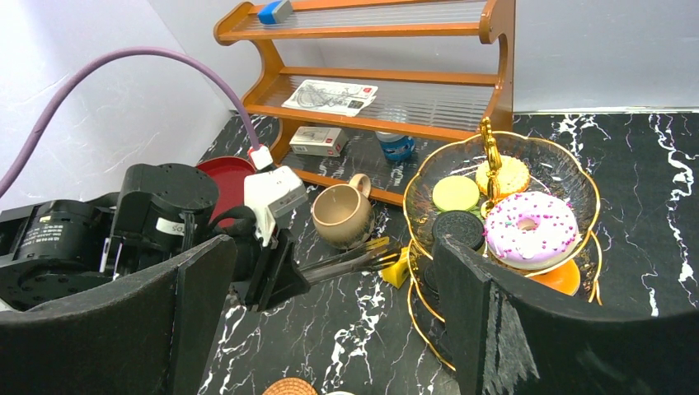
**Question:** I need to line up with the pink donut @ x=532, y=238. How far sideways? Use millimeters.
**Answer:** 146 millimeters right.

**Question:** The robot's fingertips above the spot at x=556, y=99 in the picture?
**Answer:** No.

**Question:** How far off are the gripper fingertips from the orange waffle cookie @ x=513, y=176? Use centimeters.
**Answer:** Roughly 24.7 centimeters.

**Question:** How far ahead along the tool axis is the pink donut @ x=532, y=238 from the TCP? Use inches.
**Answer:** Roughly 2.6 inches.

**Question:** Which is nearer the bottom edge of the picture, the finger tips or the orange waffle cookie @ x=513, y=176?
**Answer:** The finger tips.

